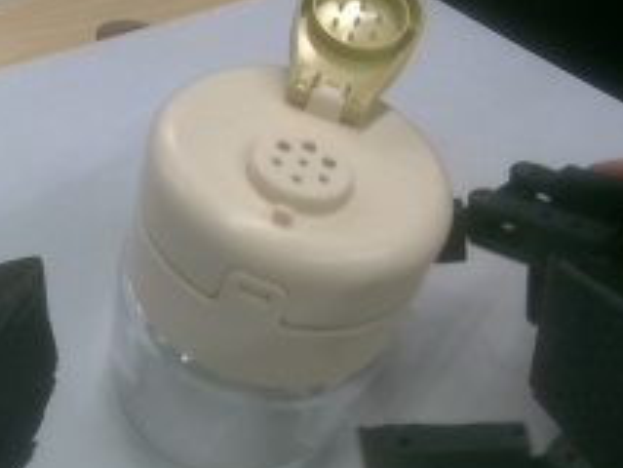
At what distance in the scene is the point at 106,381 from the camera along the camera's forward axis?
22.0 centimetres

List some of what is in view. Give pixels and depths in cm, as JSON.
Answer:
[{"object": "small yellowish flip lid", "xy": [358, 24], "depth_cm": 17.3}]

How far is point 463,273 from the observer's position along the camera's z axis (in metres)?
0.32

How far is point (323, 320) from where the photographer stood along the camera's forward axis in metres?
0.14

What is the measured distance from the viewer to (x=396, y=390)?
0.850 ft

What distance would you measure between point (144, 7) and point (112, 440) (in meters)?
0.35

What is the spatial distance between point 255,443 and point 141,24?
0.34 m

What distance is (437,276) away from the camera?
1.029 ft

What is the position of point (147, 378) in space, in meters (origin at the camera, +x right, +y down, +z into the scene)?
(-0.048, 0.042, 0.180)

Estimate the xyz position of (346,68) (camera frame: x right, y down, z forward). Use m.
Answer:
(0.009, -0.043, 0.169)

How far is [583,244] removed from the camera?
206mm

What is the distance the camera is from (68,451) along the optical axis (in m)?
0.20

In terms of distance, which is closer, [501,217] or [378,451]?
[378,451]

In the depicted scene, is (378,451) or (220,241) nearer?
(220,241)

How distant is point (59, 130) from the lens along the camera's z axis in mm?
305

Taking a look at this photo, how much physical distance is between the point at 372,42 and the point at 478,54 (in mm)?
357

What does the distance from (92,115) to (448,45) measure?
0.29 m

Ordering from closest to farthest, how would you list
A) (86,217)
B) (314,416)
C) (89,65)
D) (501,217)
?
1. (314,416)
2. (501,217)
3. (86,217)
4. (89,65)
